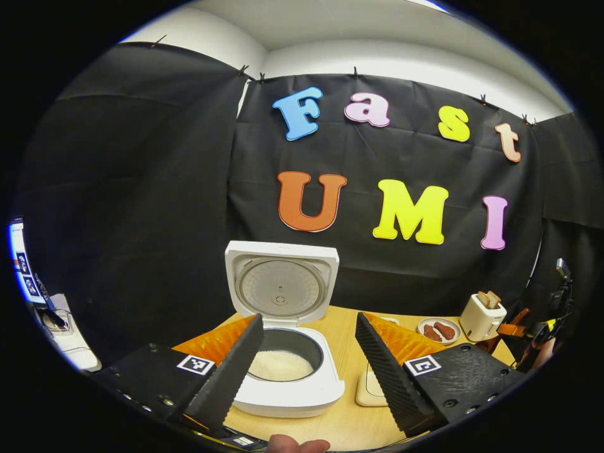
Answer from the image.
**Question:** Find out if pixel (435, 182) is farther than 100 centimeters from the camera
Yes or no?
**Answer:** no

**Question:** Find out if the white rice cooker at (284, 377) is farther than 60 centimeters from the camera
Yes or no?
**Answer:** no

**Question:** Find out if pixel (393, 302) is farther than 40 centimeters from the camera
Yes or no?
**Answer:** yes

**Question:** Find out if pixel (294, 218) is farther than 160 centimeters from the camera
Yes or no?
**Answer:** no

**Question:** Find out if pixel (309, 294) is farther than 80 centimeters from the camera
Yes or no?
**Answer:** no

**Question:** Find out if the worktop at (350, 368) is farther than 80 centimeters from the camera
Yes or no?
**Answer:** no

